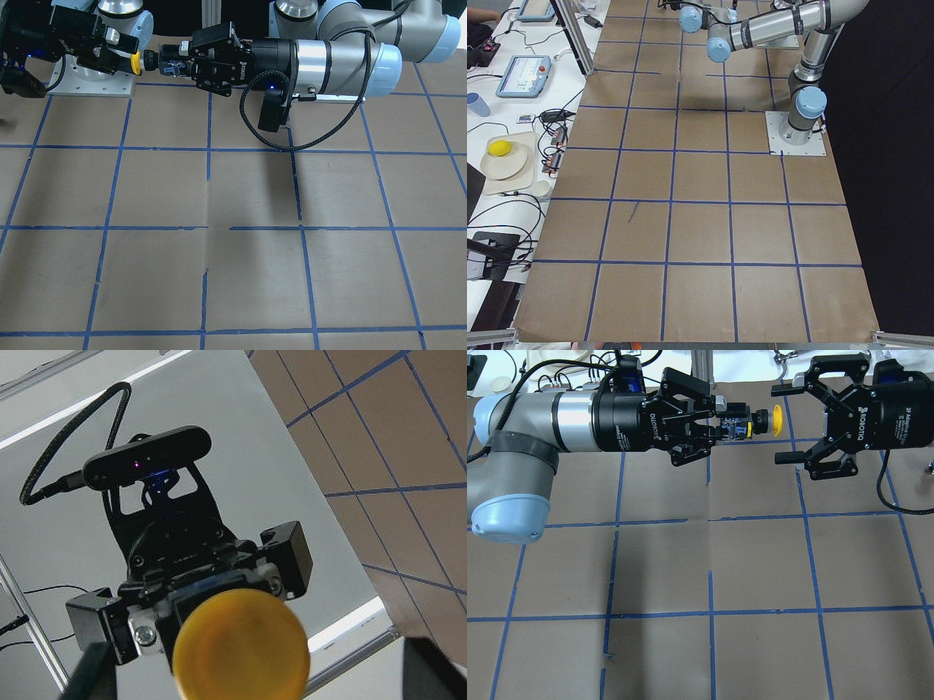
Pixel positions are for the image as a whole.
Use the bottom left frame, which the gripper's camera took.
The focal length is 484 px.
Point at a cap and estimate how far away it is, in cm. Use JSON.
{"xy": [241, 656], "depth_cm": 16.9}
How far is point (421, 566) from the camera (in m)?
1.13
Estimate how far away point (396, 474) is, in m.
1.01
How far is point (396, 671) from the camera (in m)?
1.58
